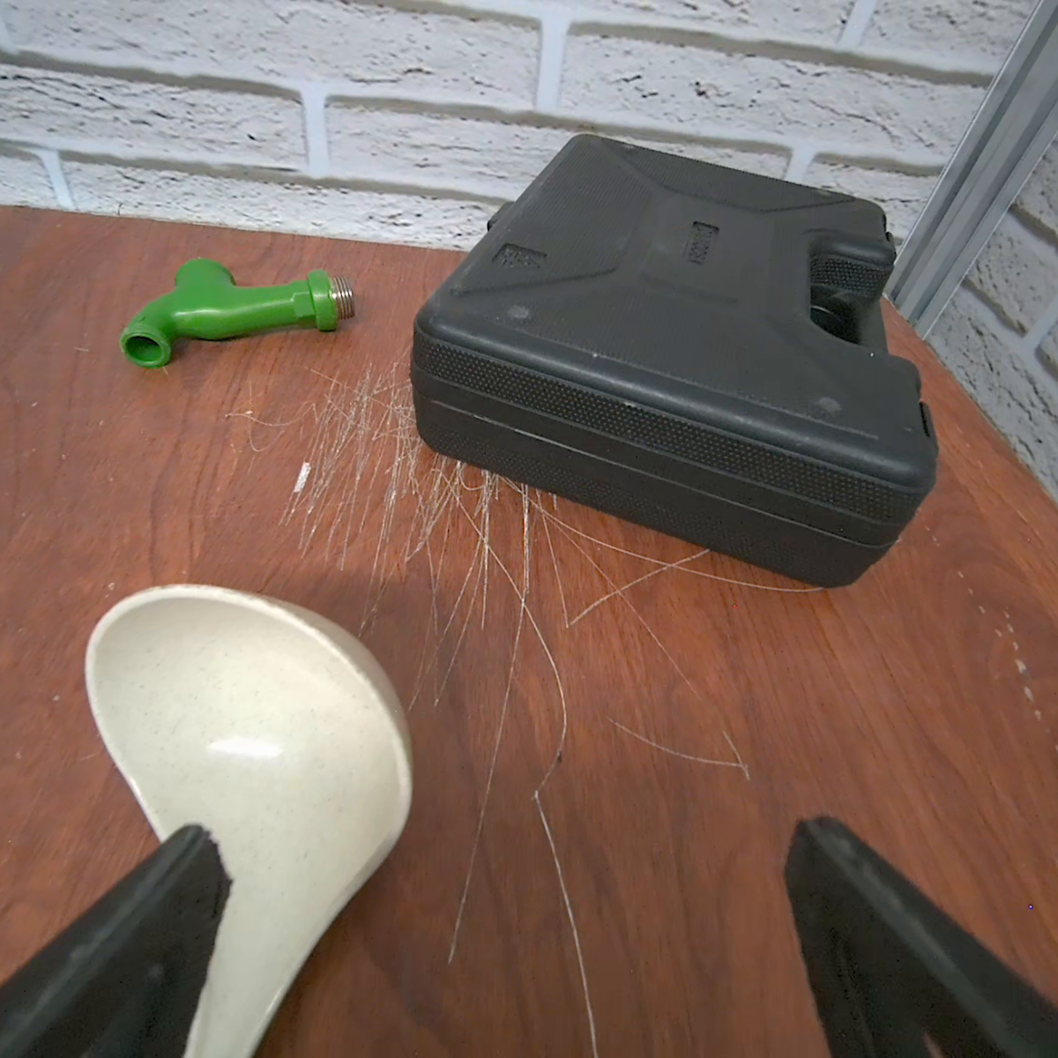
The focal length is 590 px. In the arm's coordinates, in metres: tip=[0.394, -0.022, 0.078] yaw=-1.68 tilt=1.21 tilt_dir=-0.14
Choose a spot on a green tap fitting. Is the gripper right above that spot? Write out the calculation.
Green tap fitting: at (213, 310)
Where the gripper would land: (490, 945)
Offset right in the picture ≈ -0.139 m
Offset up in the picture ≈ 0.230 m
Picture right, in the arm's axes = (cos(yaw), sin(yaw)) = (cos(-1.68), sin(-1.68)) = (-0.109, -0.994)
Picture up, in the arm's axes = (-sin(yaw), cos(yaw)) = (0.994, -0.109)
Move = offset right × picture right + offset up × picture up = -0.139 × (-0.109, -0.994) + 0.230 × (0.994, -0.109) = (0.244, 0.113) m
Goal = tip + move = (0.394, -0.022) + (0.244, 0.113) = (0.638, 0.091) m
Length of the move = √(0.244² + 0.113²) = 0.269 m
Lined up (within 0.02 m)? 0.269 ≥ 0.02, so no
